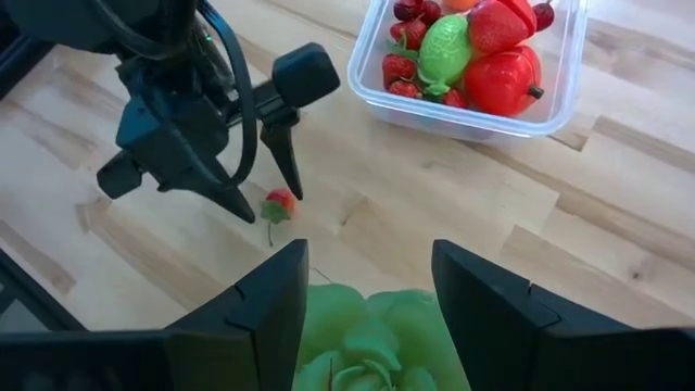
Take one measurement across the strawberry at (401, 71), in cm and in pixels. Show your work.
True span ≈ 2.9 cm
Edge pixels: (382, 71), (415, 71)
Apparent span = 415 - 382 = 33 px
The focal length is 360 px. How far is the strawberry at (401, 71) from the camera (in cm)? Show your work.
Distance from the camera = focal length × true span / apparent span = 360 × 2.9 / 33 = 31.6 cm
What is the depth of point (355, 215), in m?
0.31
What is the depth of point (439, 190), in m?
0.31
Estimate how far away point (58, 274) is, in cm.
32.9
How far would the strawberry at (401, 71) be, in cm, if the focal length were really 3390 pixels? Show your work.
Distance from the camera = focal length × true span / apparent span = 3390 × 2.9 / 33 = 297.9 cm
